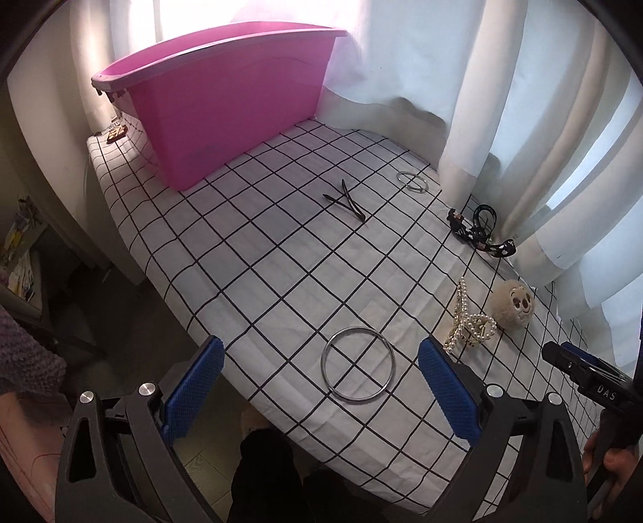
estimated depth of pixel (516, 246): 30 centimeters
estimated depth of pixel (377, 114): 37 centimeters
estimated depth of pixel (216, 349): 10 centimeters
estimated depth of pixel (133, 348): 79 centimeters
